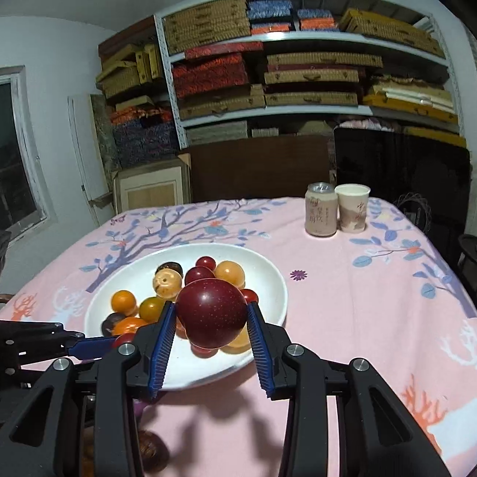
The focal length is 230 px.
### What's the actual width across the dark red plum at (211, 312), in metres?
About 0.035 metres, judging by the image.

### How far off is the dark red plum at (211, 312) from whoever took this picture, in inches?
Looks like 4.2 inches.

